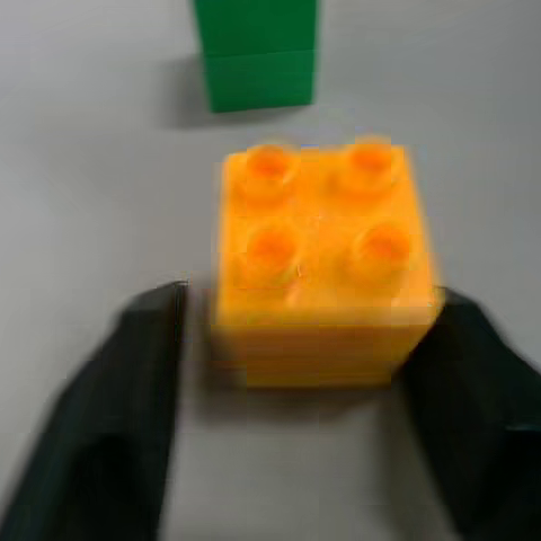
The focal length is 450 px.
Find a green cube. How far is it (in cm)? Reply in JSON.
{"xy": [257, 47], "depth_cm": 12.1}
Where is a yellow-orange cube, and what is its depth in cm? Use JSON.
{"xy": [320, 259], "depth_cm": 7.2}
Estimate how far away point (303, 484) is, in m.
0.086
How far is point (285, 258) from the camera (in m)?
0.069
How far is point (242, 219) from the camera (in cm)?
7.7
